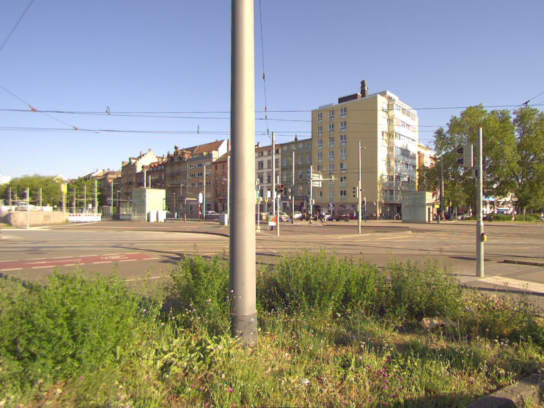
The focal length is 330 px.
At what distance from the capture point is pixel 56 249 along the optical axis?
13.0 m

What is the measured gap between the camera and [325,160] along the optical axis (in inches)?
2756

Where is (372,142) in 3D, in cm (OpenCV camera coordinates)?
(1917, -1112, 6250)

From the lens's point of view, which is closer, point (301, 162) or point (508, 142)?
point (508, 142)

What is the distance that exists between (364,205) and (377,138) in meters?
12.5

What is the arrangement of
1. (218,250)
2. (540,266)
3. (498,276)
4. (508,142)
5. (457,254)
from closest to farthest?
(218,250)
(498,276)
(540,266)
(457,254)
(508,142)

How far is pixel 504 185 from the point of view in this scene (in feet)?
185

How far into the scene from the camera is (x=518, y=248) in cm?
1265

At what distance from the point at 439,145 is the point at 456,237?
51.0 meters

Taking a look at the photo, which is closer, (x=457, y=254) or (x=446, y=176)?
(x=457, y=254)

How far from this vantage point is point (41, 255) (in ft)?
36.4

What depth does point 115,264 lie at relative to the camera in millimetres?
9216

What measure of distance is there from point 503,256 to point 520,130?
64.5m

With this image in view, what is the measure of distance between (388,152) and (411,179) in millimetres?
10875

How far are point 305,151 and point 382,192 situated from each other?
63.3ft

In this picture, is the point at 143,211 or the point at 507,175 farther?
the point at 507,175

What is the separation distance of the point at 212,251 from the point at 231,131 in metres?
2.25

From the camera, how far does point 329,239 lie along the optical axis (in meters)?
17.0

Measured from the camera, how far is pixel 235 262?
964 centimetres

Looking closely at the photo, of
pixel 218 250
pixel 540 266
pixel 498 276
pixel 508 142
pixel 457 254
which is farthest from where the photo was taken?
pixel 508 142

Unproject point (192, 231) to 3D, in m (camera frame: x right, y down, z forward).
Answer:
(-5.32, 1.80, 22.97)

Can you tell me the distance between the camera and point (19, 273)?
26.5 ft

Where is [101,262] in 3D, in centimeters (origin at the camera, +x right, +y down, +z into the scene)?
(-482, 160, 976)
